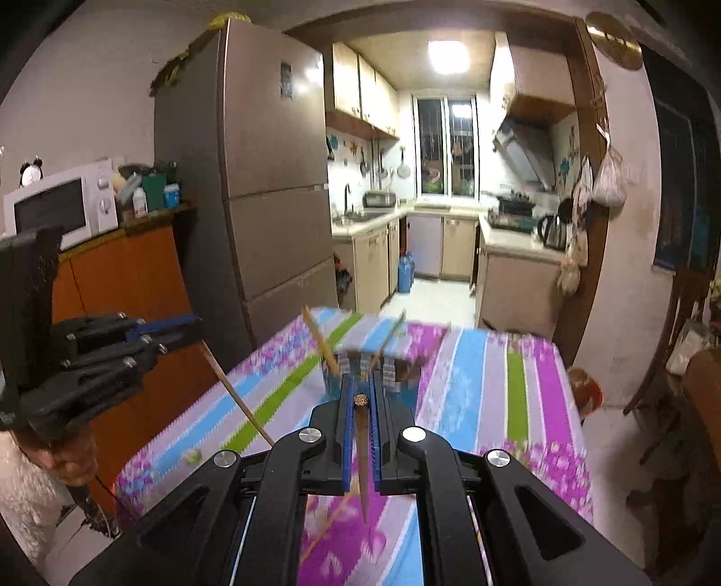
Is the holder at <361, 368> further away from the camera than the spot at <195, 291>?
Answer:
no
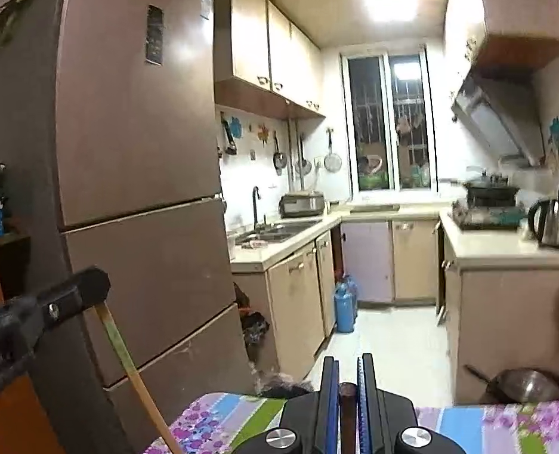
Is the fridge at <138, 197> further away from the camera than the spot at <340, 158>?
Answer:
no
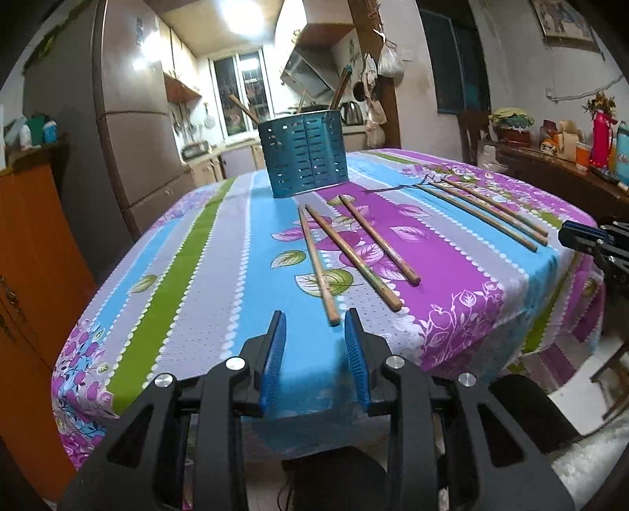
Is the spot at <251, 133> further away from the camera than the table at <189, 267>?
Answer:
yes
